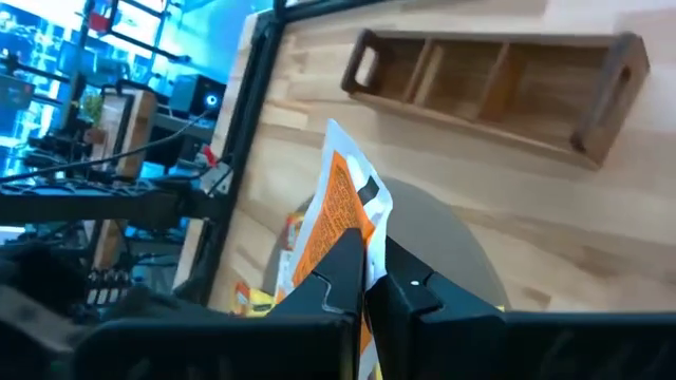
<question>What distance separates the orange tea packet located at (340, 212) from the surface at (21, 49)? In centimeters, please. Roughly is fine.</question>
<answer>453 centimetres</answer>
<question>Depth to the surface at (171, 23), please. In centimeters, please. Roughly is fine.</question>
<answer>402 centimetres</answer>
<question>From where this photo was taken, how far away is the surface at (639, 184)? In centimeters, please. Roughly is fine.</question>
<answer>23 centimetres</answer>
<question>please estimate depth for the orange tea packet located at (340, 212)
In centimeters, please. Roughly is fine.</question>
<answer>12 centimetres</answer>
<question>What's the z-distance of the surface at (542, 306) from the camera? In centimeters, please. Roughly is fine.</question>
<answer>26 centimetres</answer>
